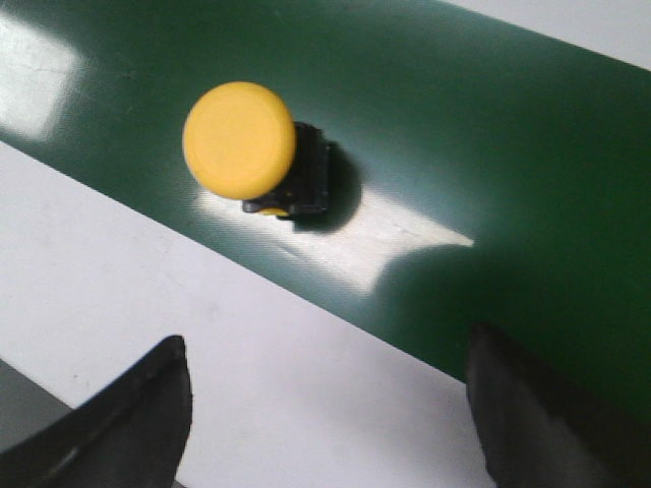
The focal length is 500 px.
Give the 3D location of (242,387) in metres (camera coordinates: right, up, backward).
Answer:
(-0.049, -0.095, -0.305)

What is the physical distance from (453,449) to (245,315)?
141mm

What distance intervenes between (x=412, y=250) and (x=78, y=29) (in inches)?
8.22

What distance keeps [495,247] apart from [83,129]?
0.21m

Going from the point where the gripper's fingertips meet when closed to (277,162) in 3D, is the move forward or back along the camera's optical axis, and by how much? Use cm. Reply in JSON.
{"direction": "forward", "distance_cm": 3.6}

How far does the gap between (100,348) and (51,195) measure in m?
0.11

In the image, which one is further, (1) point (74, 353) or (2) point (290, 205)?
(1) point (74, 353)

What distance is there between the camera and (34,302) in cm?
34.0

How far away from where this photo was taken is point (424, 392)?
0.925 ft

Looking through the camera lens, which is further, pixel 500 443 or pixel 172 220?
pixel 172 220

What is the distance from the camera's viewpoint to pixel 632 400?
0.20 meters

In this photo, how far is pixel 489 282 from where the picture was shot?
21.4 centimetres

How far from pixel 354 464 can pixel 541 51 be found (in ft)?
0.77

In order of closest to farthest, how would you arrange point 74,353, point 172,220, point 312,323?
1. point 172,220
2. point 312,323
3. point 74,353

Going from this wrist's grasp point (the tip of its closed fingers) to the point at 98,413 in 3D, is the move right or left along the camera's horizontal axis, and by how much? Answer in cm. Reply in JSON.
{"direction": "left", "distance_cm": 3.9}

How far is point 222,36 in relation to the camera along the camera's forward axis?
0.25 metres

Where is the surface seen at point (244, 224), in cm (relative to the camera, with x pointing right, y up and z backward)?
(-3.7, 0.4, -23.9)

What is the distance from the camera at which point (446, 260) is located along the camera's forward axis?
0.22 metres

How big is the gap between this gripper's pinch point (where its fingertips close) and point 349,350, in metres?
0.18

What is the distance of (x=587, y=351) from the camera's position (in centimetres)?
20.4

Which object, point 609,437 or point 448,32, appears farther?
point 448,32

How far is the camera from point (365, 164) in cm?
22.8

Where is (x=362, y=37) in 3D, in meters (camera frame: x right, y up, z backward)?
(0.018, 0.090, -0.233)

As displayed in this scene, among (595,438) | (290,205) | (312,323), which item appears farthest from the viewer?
(312,323)

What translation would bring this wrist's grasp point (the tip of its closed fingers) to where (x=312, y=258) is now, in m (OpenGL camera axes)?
(-0.008, 0.020, -0.115)

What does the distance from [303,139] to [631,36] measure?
19.9cm

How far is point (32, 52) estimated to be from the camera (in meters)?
0.27
